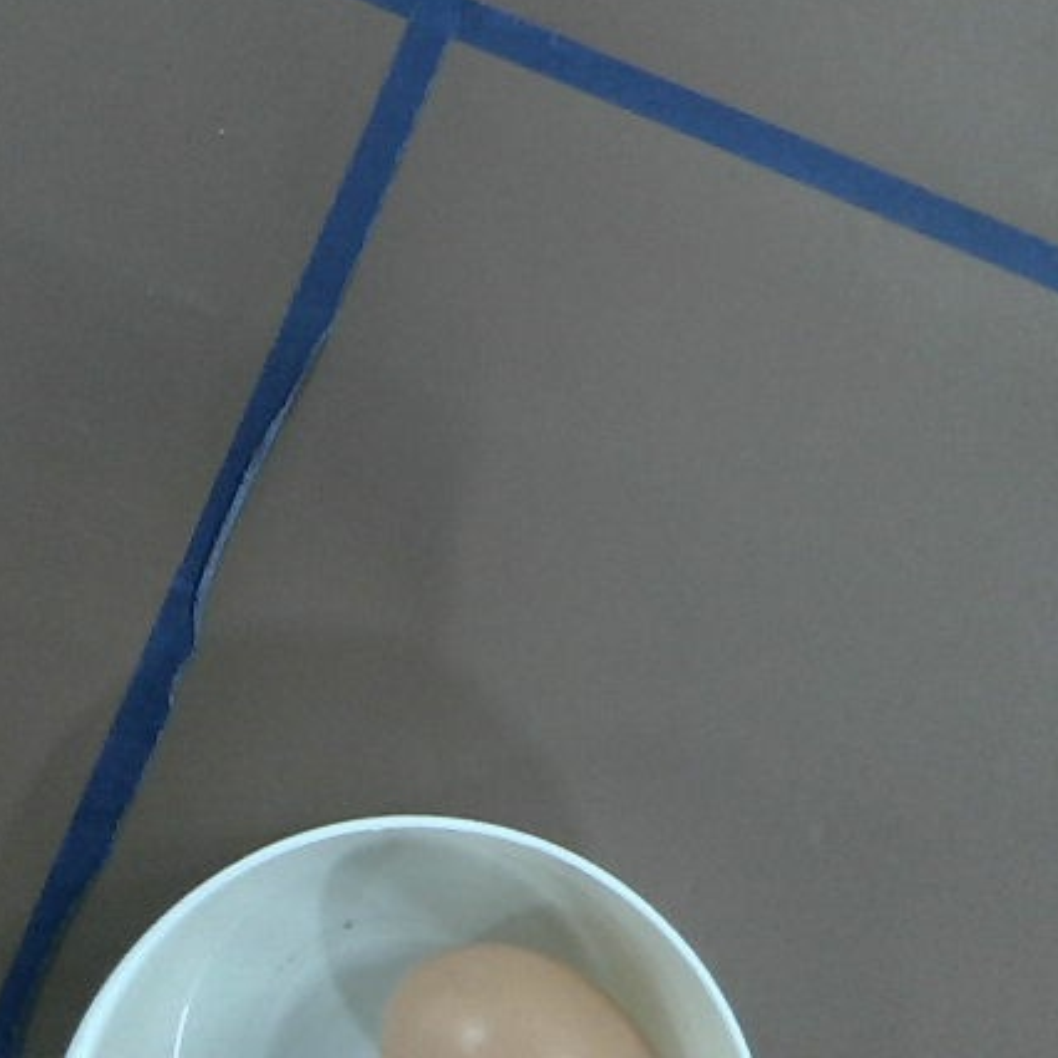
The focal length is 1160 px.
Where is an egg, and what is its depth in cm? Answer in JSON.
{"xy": [490, 997], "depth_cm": 21.9}
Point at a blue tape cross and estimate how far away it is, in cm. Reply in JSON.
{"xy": [440, 1], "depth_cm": 25.4}
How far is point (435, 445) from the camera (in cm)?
24.6
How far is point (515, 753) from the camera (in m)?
0.242
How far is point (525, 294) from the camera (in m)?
0.250
